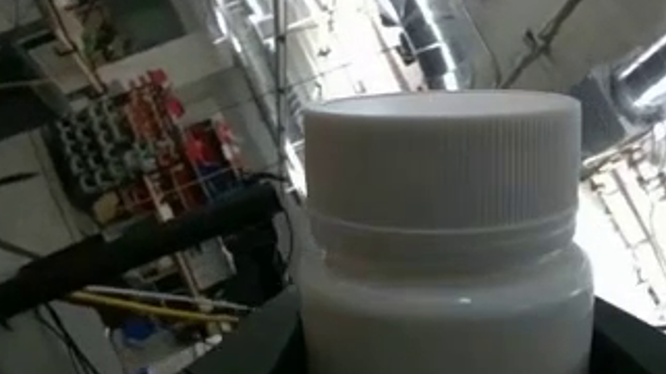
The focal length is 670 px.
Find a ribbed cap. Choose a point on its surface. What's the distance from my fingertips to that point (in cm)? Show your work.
Where the fingertips would meet: at (439, 317), depth ≈ 11.0 cm
Ribbed cap: at (434, 163), depth ≈ 7.5 cm
Ahead = object depth − fingertip depth = 7.5 − 11.0 = -3.5 cm
Right of the fingertips ≈ -0.4 cm
Down from the fingertips ≈ -2.3 cm
Straight-line distance = √(ahead² + right² + down²) = √((-3.5)² + (-0.4)² + (-2.3)²) = 4.2 cm
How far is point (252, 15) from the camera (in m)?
5.517
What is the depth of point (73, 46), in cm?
432.8
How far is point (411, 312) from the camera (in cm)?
7.7
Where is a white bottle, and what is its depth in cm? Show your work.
Location: (447, 279)
Edges: (303, 329), (590, 329)
Apparent span = 590 − 303 = 287 px
Real span ≈ 3.6 cm
Distance = focal length × real span / apparent span = 670 × 3.6 / 287 = 8.4 cm
